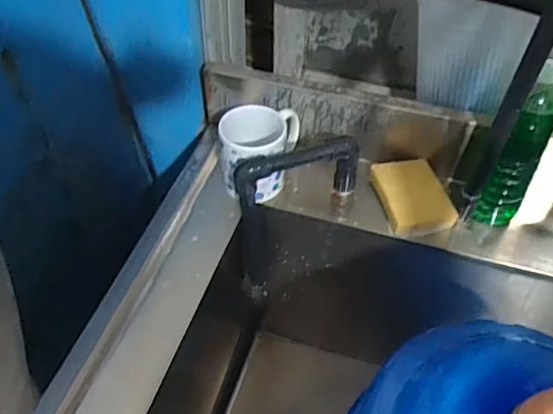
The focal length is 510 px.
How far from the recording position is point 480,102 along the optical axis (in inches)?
23.52

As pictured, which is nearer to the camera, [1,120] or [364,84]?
[1,120]

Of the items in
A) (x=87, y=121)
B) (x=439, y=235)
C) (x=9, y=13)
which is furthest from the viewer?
(x=87, y=121)

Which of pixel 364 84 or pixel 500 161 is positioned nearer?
pixel 500 161

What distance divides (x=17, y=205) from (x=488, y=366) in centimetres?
54.9

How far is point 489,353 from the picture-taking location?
49.5 centimetres

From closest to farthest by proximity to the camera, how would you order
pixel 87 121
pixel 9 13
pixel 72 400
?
pixel 72 400 < pixel 9 13 < pixel 87 121

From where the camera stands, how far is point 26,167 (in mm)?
619

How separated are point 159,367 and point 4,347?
181 mm

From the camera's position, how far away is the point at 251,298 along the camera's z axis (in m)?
0.83

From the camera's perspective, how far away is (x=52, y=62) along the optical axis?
645 mm

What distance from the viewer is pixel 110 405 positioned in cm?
48.9

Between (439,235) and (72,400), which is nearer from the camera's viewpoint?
(72,400)

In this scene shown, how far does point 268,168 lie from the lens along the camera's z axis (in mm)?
573

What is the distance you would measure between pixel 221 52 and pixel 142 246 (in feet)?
1.01

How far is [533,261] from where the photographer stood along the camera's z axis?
2.073ft

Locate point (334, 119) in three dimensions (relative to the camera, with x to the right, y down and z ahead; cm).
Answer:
(7.6, -11.4, 66.0)

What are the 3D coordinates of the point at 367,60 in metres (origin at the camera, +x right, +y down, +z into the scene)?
(0.132, -0.214, 0.740)

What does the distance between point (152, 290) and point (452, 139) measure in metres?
0.40

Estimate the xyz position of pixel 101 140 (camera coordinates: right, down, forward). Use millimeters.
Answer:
(-260, -100, 764)

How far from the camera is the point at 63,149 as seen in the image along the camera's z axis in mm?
689

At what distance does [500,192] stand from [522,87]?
0.532 ft

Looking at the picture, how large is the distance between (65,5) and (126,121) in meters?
0.20
